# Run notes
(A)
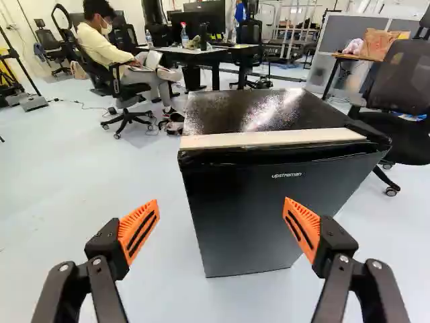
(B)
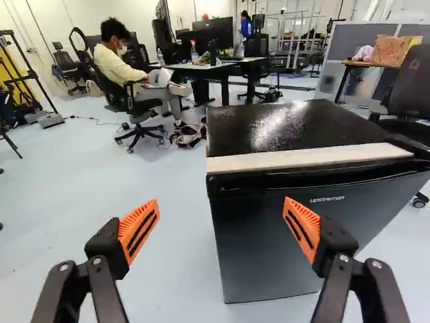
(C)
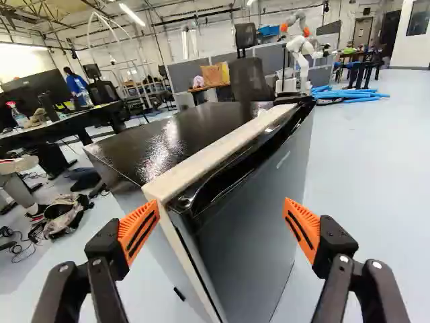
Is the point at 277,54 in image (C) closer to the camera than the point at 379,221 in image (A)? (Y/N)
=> N
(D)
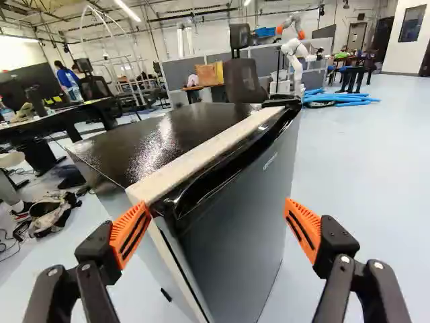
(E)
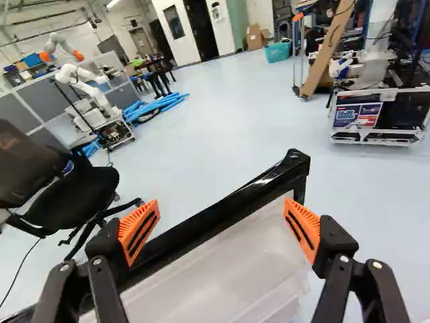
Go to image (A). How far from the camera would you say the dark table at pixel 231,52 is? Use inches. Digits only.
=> 72.5
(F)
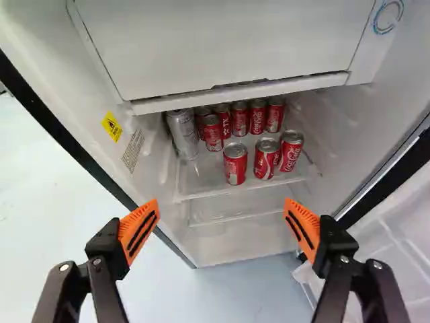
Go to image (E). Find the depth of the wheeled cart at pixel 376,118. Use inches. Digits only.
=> 41.5
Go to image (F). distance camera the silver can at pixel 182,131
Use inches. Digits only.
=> 16.5
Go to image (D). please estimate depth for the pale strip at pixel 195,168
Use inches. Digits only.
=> 8.6
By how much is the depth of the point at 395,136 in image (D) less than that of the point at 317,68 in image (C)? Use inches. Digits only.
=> 57.4
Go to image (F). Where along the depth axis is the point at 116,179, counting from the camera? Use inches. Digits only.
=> 8.5
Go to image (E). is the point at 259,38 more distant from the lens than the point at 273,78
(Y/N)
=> Y
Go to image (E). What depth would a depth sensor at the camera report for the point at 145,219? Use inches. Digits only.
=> 6.0
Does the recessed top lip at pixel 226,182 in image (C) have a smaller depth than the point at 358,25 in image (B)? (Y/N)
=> Y
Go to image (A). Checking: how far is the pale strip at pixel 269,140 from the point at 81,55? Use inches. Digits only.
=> 68.5
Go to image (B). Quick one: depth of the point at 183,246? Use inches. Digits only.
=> 39.4
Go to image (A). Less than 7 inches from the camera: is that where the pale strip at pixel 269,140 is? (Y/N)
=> N
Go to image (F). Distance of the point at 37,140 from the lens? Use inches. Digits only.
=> 56.5
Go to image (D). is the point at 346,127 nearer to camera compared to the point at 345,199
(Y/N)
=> N
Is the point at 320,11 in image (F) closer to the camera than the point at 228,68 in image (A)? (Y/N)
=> Y
